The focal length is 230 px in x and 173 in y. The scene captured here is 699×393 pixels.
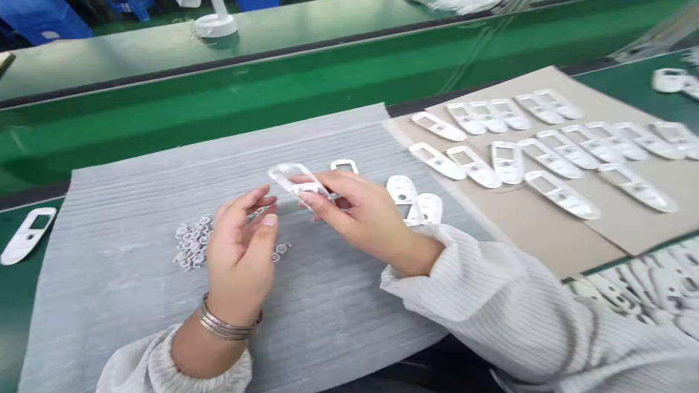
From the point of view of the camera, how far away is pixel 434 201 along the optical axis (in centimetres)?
34.6

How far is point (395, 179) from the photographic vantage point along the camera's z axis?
1.165 feet

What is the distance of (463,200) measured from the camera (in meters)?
0.36

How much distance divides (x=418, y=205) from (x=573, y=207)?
0.20 m

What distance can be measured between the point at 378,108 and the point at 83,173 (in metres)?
0.49

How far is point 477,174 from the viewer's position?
0.38 m

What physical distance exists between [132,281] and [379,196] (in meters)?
0.31

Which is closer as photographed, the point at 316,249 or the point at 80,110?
the point at 316,249

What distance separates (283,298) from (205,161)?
0.27m

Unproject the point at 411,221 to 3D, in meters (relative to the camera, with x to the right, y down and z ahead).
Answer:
(0.075, 0.040, 0.324)

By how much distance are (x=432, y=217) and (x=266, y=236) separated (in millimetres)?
225

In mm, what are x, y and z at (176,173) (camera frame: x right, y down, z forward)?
(-263, -45, 307)

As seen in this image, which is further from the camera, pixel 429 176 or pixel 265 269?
pixel 429 176

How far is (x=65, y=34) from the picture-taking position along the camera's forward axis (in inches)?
59.30

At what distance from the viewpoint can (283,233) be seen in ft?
0.98

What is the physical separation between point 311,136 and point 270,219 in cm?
23.2

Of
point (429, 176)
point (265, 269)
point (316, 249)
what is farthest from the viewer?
point (429, 176)

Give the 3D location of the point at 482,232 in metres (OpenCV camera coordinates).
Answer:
(0.160, 0.057, 0.339)

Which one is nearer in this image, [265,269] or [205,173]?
[265,269]

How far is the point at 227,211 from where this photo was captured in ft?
0.64

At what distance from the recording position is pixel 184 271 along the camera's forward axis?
0.858 feet

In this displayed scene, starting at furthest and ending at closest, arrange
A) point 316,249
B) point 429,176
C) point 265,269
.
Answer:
point 429,176 > point 316,249 > point 265,269

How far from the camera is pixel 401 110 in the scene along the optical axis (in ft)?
1.38
